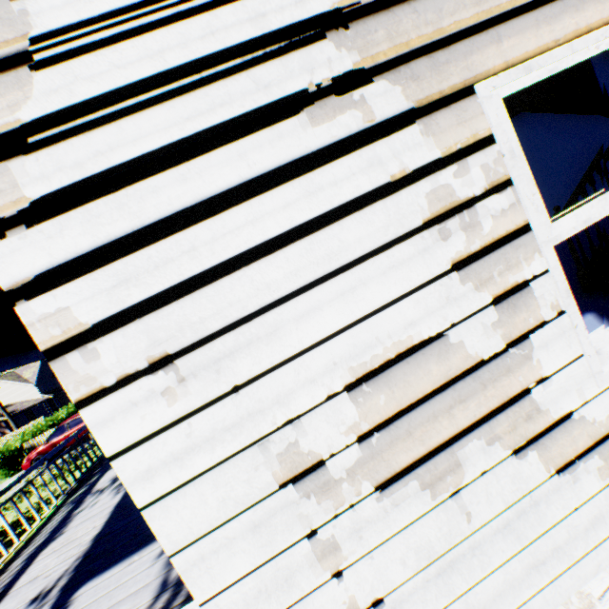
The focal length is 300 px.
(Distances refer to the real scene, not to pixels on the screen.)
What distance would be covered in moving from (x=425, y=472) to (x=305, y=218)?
126 cm

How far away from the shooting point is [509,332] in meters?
1.45

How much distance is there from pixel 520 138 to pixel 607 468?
1069 centimetres

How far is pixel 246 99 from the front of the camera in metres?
1.21

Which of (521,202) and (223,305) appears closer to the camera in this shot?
(223,305)

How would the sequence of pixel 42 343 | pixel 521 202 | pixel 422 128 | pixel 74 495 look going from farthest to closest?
pixel 74 495
pixel 521 202
pixel 422 128
pixel 42 343

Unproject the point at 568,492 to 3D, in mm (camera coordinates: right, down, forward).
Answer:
(1332, 948, 1536)

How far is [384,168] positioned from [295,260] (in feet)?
1.85

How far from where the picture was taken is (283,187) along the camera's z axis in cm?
124

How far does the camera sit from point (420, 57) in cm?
134

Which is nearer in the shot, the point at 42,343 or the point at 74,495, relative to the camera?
the point at 42,343

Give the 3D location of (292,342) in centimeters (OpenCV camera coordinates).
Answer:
(-5, 16, 127)

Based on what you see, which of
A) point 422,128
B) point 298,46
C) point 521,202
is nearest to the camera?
point 298,46

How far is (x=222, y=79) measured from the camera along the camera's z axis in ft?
3.91

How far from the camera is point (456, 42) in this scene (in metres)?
1.37

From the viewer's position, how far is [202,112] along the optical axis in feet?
3.88

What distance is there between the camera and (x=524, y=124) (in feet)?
28.9

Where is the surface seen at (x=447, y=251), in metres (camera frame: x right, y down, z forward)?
(0.65, -0.24, 1.38)

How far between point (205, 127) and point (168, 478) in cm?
137

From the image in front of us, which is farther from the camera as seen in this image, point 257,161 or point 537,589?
point 537,589

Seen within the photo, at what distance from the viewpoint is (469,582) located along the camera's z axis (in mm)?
1446

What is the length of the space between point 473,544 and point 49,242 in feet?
7.30

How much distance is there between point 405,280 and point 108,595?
15.0ft
